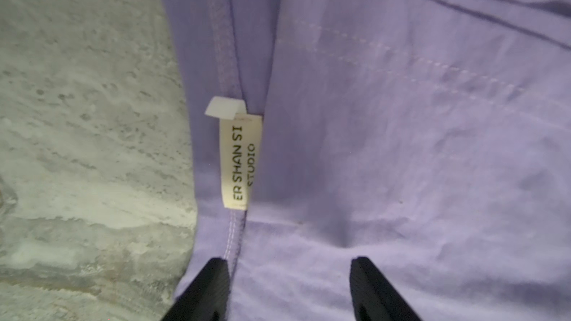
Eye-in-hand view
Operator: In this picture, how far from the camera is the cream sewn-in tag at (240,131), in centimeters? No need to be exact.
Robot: ~10 cm
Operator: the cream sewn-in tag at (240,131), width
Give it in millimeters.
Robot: ~15 mm
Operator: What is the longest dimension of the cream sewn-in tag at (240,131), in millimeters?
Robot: ~42 mm
